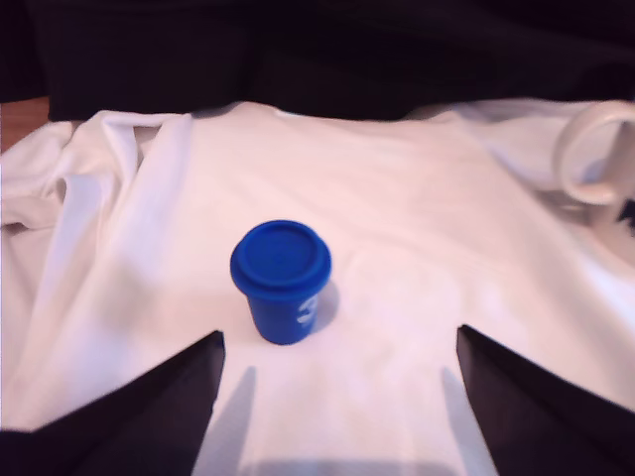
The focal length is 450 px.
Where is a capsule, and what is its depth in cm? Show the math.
Pixel: (282, 280)
Opposite edges: (247, 298), (331, 257)
Size in pixels = √((331 − 247)² + (298 − 257)²) = 93 px
Physical size ≈ 2.9 cm
Distance from the camera = focal length × physical size / size in pixels = 450 × 2.9 / 93 = 14.0 cm
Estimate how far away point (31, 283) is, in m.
0.194
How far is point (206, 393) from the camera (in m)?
0.117
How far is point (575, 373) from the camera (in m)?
0.165
